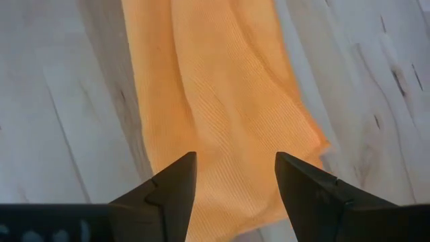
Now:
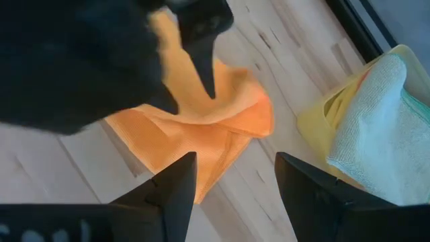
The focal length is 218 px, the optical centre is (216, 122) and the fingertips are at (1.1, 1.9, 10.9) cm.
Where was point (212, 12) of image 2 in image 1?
out of view
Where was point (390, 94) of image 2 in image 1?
out of view
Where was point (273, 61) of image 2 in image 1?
[406, 119]
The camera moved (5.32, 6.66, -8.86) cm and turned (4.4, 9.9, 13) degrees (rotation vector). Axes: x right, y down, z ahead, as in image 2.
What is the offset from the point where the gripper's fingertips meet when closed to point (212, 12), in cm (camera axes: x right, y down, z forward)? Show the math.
Same point in image 1: out of view, so can't triangulate
Depth by eye ≈ 11.2 cm
Right of the camera = (x - centre x) × depth / focal length = (212 - 216) × 11.2 / 218 = -0.2 cm
Down from the camera = (y - centre y) × depth / focal length = (12 - 122) × 11.2 / 218 = -5.7 cm
Offset = (right, down, depth) - fingertips = (-0.2, -5.7, 11.2) - (1.1, 1.9, 10.9) = (-1.3, -7.6, 0.3) cm
Would the fingertips close on that exact spot? no
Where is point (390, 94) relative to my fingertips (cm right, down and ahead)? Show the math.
Same point in image 1: out of view, so can't triangulate
Depth by eye ≈ 26.4 cm
Right of the camera ≈ 21.3 cm
Down from the camera ≈ -3.4 cm
Offset = (right, down, depth) - fingertips = (21.3, -3.4, 26.4) - (1.1, 1.9, 10.9) = (20.2, -5.3, 15.5) cm
Would the fingertips close on that exact spot? no
